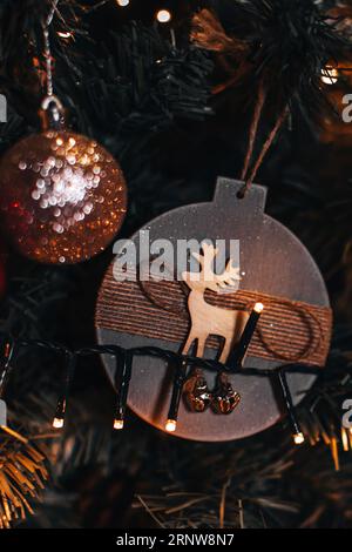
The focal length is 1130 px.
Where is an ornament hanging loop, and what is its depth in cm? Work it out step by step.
Location: (251, 142)
Endpoints: (242, 199), (263, 82)
Span in pixels = sqrt((263 - 242)^2 + (199 - 82)^2) = 119 px
True span ≈ 4.8 cm
Depth = focal length * true span / span in pixels = 1130 * 4.8 / 119 = 45.6 cm
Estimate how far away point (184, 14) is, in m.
0.428
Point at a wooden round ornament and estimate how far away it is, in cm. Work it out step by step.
Location: (176, 320)
Endpoints: (157, 425), (265, 190)
Span in pixels = sqrt((265 - 157)^2 + (425 - 190)^2) = 259 px
True span ≈ 10.1 cm
Depth = focal length * true span / span in pixels = 1130 * 10.1 / 259 = 44.1 cm
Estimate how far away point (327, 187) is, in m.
0.481
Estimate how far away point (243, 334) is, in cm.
42.8
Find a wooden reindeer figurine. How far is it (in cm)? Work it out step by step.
Location: (212, 327)
Endpoints: (211, 246), (215, 411)
Span in pixels = sqrt((215 - 211)^2 + (411 - 246)^2) = 165 px
True span ≈ 6.3 cm
Depth = focal length * true span / span in pixels = 1130 * 6.3 / 165 = 43.1 cm
